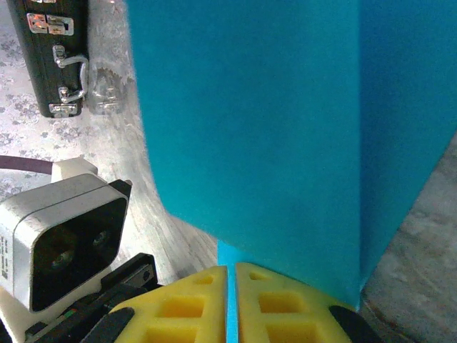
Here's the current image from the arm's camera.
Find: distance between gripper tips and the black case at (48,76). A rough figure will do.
~16 inches

